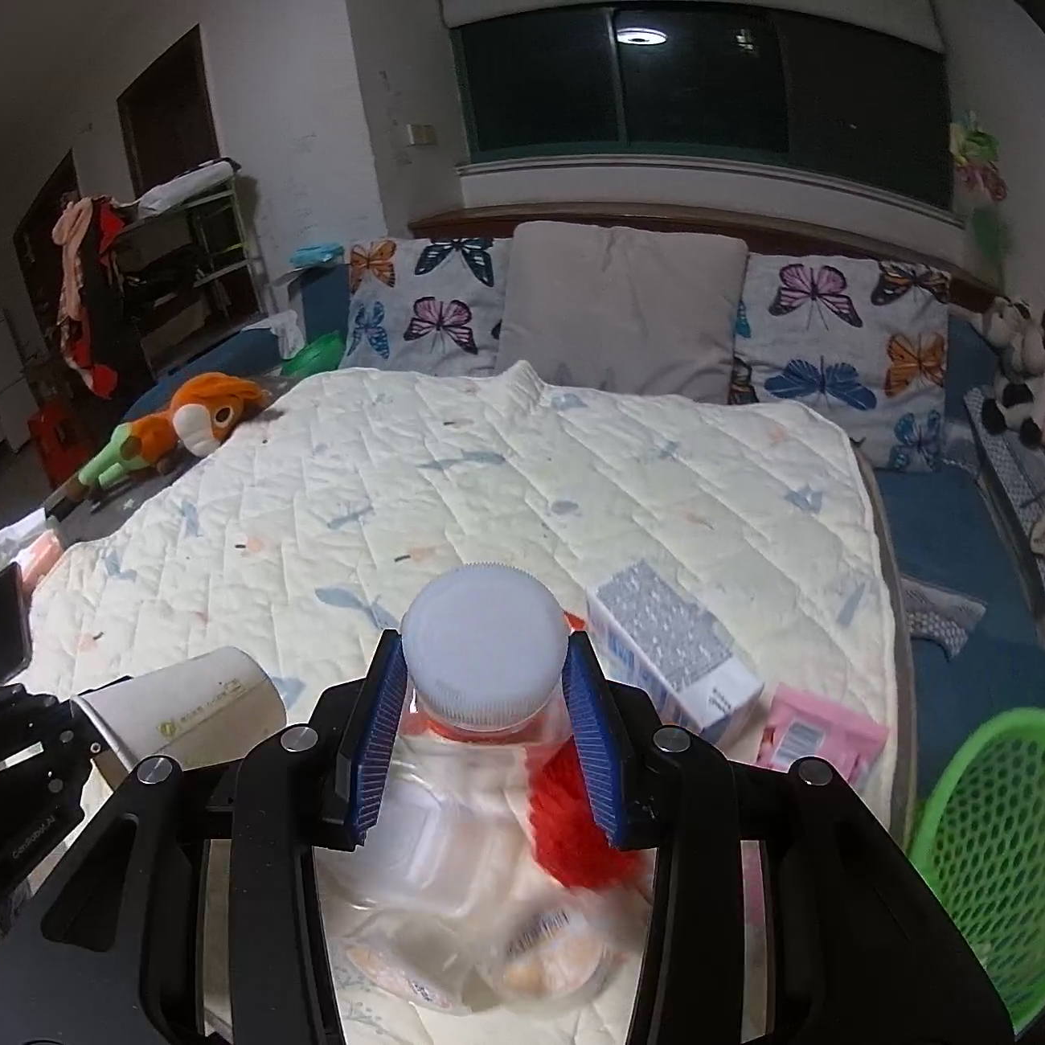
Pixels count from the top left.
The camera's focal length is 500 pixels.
With +z pointing forward from the camera, does the orange plush toy have the greater z coordinate compared with the ribbed white cap near (486, 637)?
yes

Is the sign of range_to(the orange plush toy) minus range_to(the ribbed white cap near (486, 637)) negative or positive?
positive

Suppose the image is a map with north at the top. Is the orange plush toy north of the ribbed white cap near (486, 637)?
yes

If the orange plush toy had been mistakenly moved to exactly where the ribbed white cap near (486, 637) is, which way would it need to go back in the image, right or left?
left

After mirroring the image horizontally, which of the two has the smaller x coordinate, the orange plush toy or the ribbed white cap near (486, 637)?
the ribbed white cap

If a banner gradually covered the image from the bottom up, which of the orange plush toy or the ribbed white cap near (486, 637) would be hidden first?
the ribbed white cap

